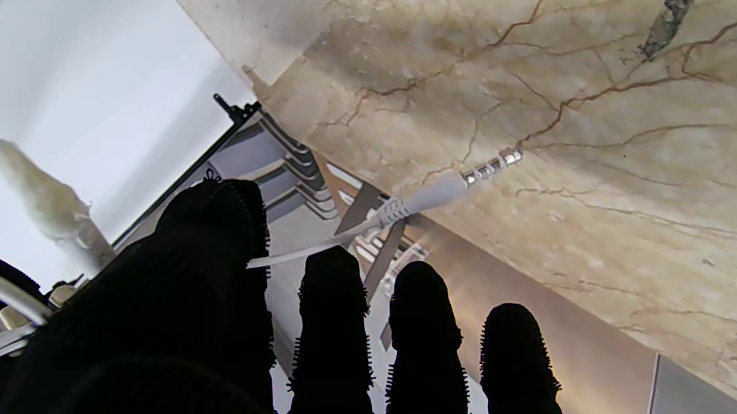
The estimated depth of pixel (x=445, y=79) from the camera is 0.299 m.
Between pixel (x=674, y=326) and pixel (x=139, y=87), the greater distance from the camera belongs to pixel (x=139, y=87).
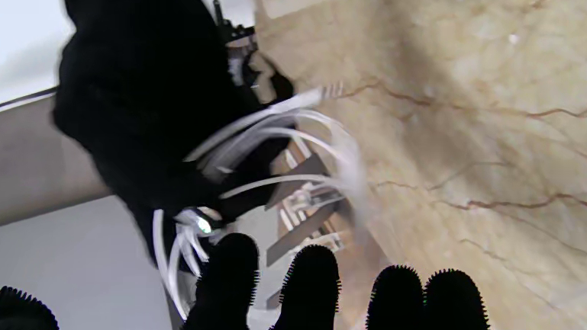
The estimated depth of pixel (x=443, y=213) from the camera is 0.380 m.
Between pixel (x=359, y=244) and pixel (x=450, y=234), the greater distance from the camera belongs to pixel (x=359, y=244).
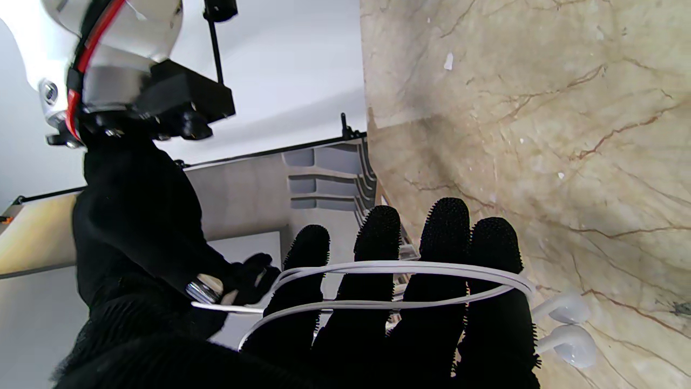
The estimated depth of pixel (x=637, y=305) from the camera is 0.193 m.
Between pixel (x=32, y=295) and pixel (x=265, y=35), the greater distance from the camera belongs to pixel (x=265, y=35).
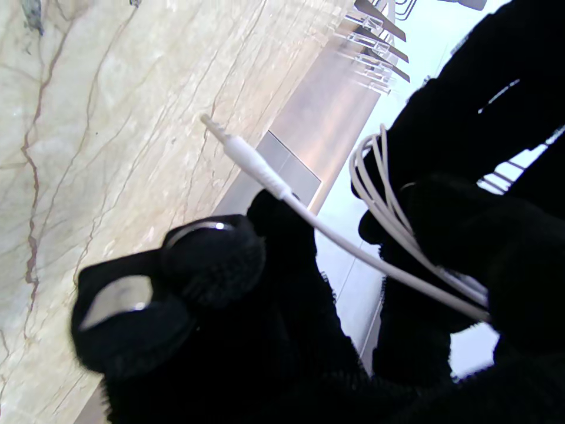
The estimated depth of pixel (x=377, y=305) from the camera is 0.464 m.
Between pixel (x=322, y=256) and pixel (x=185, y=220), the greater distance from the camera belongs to pixel (x=322, y=256).
